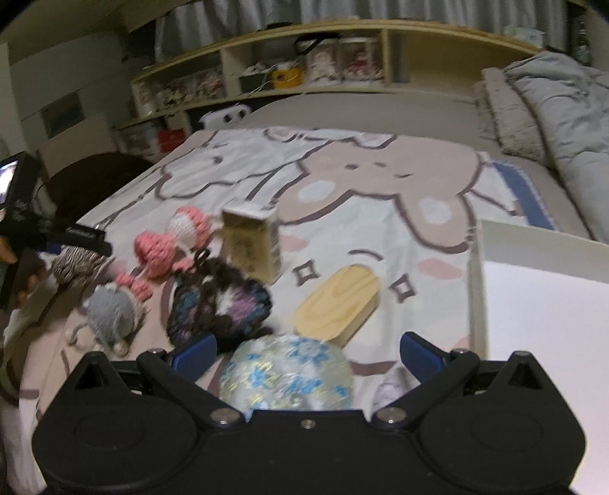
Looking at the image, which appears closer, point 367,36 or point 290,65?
point 367,36

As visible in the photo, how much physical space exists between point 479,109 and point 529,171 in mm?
402

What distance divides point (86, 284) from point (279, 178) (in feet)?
1.089

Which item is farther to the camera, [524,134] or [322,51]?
[322,51]

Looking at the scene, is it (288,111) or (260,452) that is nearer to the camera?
(260,452)

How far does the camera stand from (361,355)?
212mm

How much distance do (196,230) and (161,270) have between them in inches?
2.50

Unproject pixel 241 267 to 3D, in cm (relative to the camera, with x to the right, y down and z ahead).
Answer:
(-7.1, 0.4, 28.1)

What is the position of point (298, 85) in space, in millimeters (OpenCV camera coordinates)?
(-56, -789, 1074)

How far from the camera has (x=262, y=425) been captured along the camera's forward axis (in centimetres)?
5.3

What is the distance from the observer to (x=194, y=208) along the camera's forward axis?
0.319 metres

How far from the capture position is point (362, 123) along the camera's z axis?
670 mm

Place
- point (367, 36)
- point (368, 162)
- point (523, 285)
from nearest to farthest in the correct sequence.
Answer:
point (523, 285), point (368, 162), point (367, 36)

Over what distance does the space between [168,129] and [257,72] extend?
67.5 centimetres

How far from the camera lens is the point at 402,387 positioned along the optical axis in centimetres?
18.5

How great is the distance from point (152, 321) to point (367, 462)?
261mm

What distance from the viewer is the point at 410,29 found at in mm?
716

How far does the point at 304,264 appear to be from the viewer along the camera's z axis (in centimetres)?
29.5

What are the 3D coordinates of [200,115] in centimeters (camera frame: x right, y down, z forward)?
(-57.9, -77.8, 125.3)

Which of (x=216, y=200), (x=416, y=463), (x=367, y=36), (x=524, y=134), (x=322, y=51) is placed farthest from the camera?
(x=322, y=51)

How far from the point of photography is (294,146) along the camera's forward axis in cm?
54.2

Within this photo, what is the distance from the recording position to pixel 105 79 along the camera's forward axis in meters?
1.547

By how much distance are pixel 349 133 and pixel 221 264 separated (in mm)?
475
